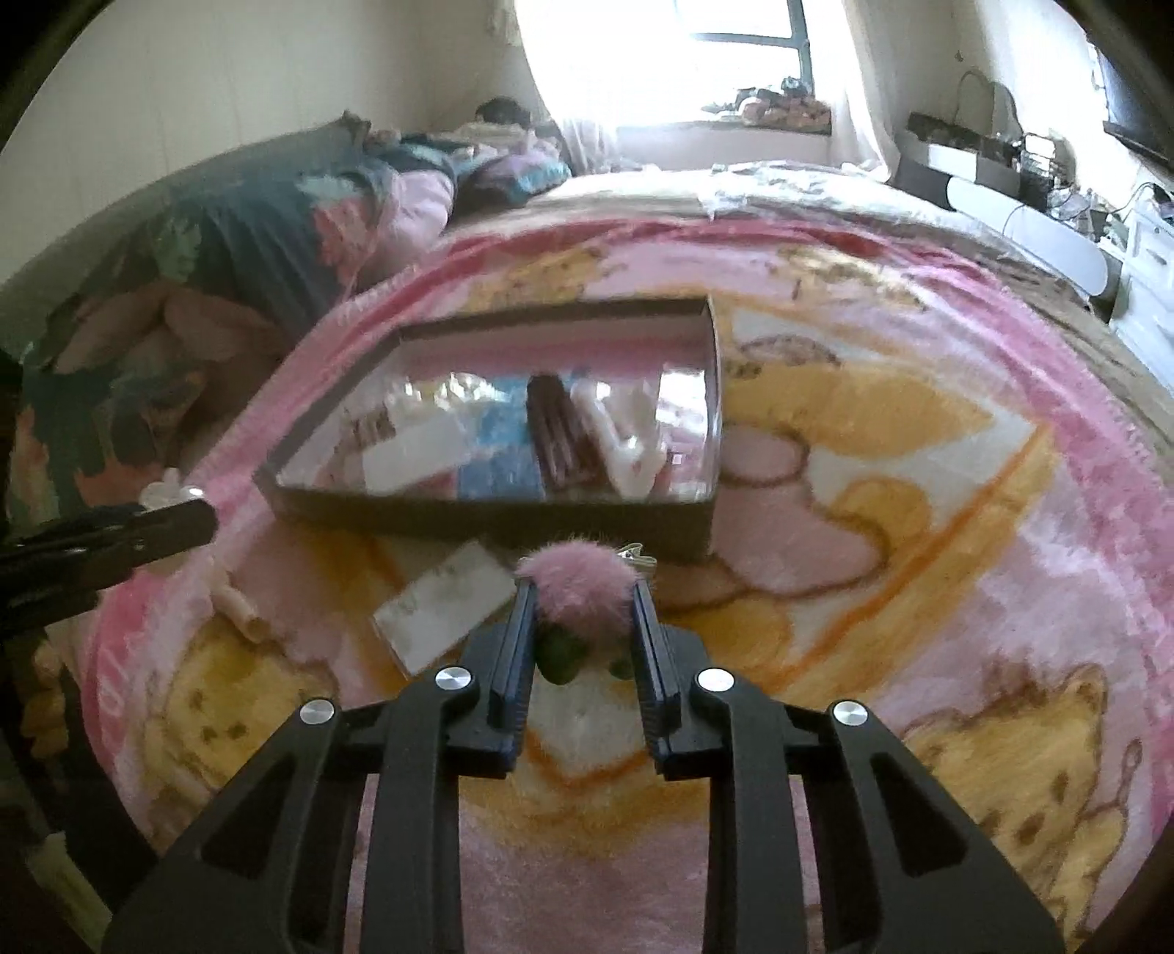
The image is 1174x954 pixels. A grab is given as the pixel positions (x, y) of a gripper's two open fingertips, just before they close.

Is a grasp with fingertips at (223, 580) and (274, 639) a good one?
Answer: Yes

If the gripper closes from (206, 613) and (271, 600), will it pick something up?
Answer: No

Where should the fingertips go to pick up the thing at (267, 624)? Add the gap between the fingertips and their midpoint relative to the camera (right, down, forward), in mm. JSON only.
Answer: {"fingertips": [[223, 636], [258, 588]], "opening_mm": 41, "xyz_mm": [-207, 79, 207]}

